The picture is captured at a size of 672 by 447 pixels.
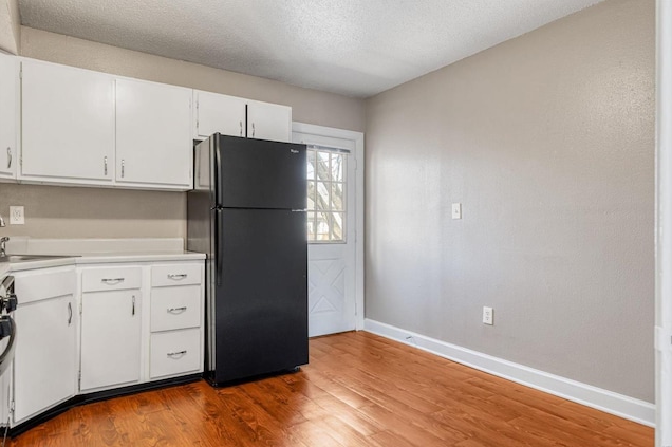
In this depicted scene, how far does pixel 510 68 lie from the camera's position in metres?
2.97

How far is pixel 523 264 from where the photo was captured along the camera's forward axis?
2873mm

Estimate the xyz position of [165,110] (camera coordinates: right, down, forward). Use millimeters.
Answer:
(-1209, -801, 2983)

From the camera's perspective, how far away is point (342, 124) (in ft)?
14.0

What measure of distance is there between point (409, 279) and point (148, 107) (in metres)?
2.53

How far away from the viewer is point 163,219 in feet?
10.7

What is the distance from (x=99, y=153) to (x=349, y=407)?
7.41ft

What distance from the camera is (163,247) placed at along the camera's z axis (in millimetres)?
3230

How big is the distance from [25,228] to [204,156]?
1.23 meters

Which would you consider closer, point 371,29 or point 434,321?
point 371,29

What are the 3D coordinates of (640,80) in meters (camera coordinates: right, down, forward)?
(1.66, -0.78, 2.29)

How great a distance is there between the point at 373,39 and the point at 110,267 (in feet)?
7.61

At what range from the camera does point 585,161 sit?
8.32 ft

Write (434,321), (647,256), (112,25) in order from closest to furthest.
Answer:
1. (647,256)
2. (112,25)
3. (434,321)

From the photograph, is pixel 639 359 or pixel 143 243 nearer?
pixel 639 359

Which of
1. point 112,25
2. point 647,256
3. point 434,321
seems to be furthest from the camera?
point 434,321

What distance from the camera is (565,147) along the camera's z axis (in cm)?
264

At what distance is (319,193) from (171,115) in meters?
1.59

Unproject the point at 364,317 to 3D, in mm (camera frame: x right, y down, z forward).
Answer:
(291, 977, 4374)

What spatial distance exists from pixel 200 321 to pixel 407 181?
214cm

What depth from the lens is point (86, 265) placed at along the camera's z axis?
252cm

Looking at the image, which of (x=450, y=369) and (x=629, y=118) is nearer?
(x=629, y=118)

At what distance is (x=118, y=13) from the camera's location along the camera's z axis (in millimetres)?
2629
